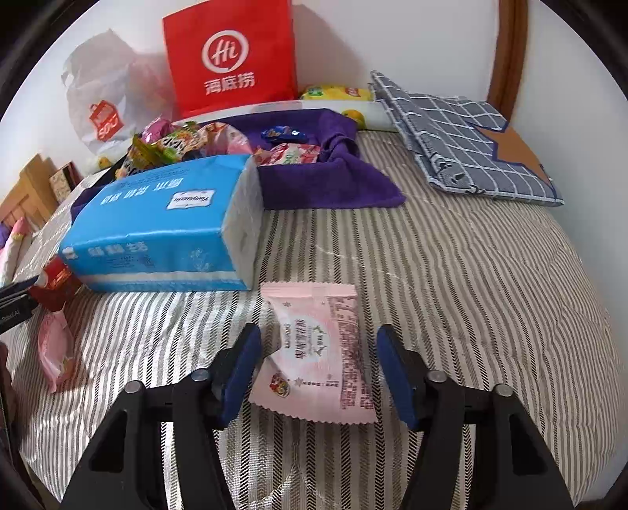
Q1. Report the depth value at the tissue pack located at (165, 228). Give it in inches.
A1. 4.0 inches

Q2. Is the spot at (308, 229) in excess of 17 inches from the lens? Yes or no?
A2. no

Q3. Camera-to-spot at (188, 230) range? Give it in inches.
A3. 4.0 inches

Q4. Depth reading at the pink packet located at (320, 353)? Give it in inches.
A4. 4.5 inches

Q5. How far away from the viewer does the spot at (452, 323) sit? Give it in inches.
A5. 5.0 inches

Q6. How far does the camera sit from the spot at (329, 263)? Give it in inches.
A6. 6.3 inches

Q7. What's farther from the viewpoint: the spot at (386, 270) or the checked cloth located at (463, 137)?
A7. the checked cloth located at (463, 137)

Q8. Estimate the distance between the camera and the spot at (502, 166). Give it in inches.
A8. 9.1 inches

